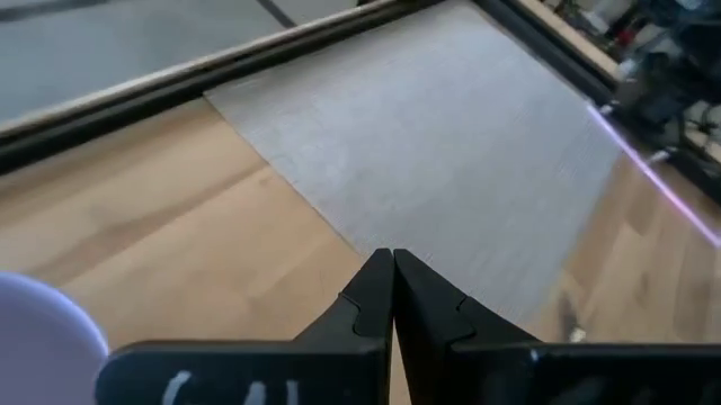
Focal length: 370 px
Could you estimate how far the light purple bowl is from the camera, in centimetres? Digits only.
17.9

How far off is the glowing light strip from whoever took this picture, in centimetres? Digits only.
49.8

